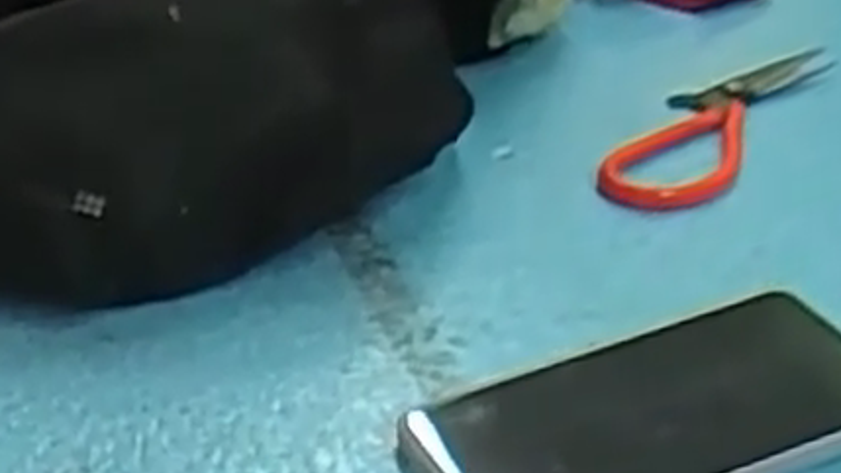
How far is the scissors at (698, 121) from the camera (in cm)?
65.3
